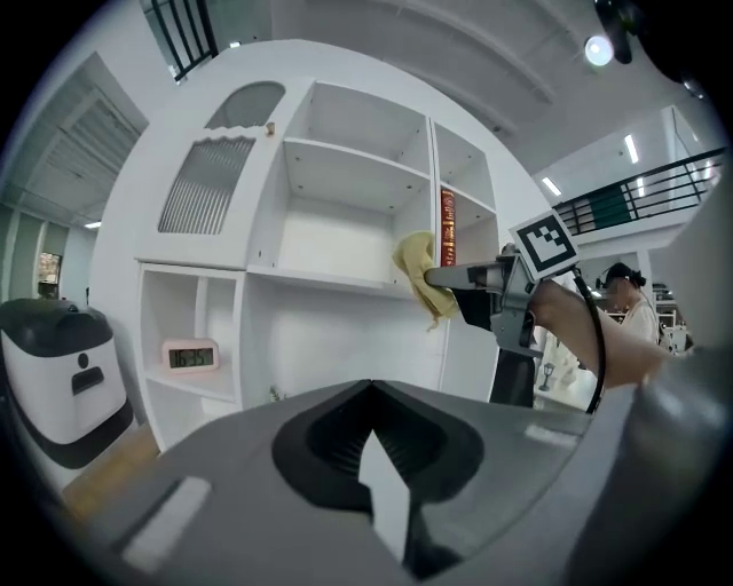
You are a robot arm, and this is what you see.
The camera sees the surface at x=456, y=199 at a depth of 460 mm.
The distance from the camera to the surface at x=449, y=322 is 710 mm.
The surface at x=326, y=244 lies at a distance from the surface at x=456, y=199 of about 441 mm.
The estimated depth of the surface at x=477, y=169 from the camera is 554 mm.
